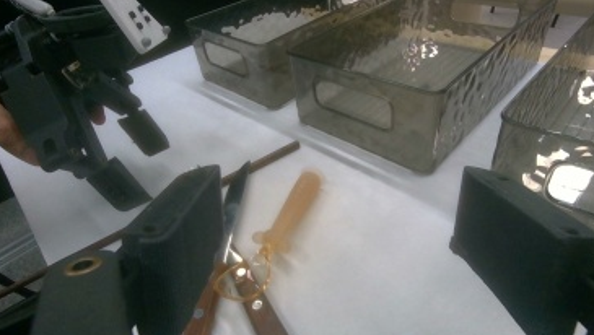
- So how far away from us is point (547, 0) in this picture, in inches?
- 14.4in
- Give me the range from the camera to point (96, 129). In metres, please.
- 0.418m
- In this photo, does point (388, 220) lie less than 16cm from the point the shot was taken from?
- no
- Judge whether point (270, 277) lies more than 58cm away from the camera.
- no
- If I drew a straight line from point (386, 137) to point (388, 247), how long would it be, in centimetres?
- 9.4cm
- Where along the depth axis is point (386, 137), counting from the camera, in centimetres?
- 28.9cm
